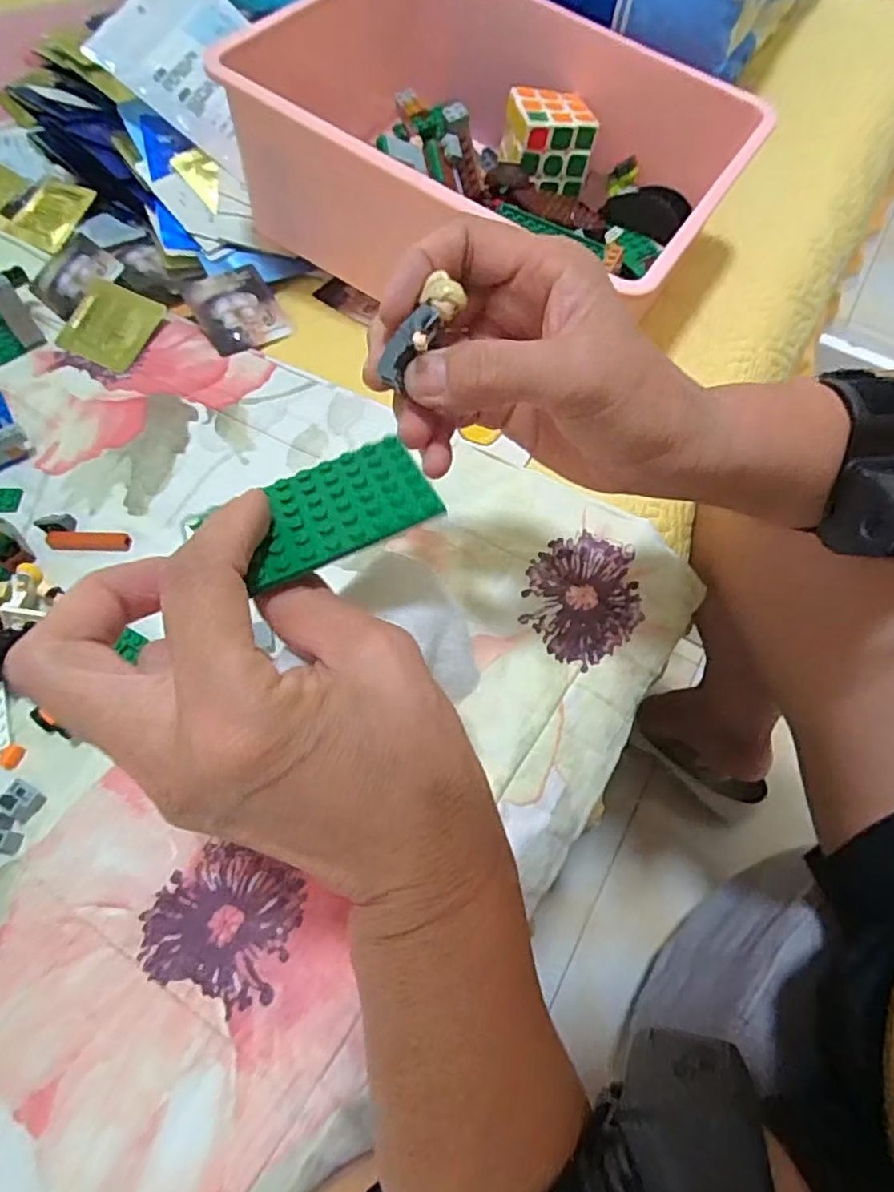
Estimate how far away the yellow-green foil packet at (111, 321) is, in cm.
46.3
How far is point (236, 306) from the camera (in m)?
0.466
